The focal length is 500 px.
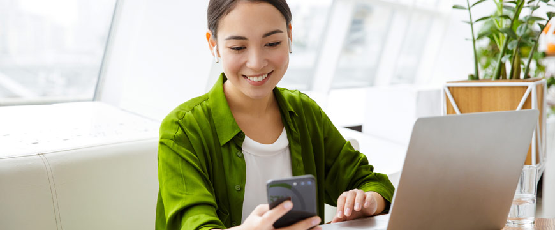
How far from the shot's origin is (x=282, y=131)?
1274 millimetres

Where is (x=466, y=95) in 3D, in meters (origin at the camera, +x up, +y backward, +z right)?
(0.09, -2.31, 0.88)

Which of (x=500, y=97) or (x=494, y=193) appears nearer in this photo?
(x=494, y=193)

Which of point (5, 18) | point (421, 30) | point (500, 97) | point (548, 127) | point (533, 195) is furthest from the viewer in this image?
point (421, 30)

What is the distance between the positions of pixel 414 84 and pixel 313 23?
234 centimetres

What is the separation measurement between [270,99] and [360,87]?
15.1 feet

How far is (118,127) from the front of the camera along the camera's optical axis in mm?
1948

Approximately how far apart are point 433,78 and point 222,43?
6.03 m

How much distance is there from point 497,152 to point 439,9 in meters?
6.01

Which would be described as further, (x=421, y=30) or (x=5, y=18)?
(x=421, y=30)

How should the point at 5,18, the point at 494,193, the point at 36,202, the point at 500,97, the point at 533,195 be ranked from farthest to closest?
1. the point at 5,18
2. the point at 500,97
3. the point at 36,202
4. the point at 533,195
5. the point at 494,193

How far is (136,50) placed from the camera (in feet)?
9.86

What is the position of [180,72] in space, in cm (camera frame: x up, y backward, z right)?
(24, -284, -55)

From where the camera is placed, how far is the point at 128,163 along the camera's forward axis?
5.07ft

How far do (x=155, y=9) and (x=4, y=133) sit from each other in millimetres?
1303

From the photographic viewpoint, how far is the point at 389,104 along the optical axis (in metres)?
3.83

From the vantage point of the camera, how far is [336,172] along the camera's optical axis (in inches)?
54.1

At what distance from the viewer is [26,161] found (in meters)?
1.33

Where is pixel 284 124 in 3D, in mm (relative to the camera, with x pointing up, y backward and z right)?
(-24, -1282, 19)

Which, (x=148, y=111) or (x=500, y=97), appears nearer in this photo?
(x=500, y=97)

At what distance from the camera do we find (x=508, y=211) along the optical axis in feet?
3.22

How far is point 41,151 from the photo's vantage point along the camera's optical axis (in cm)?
140

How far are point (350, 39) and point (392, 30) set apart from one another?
2.56ft
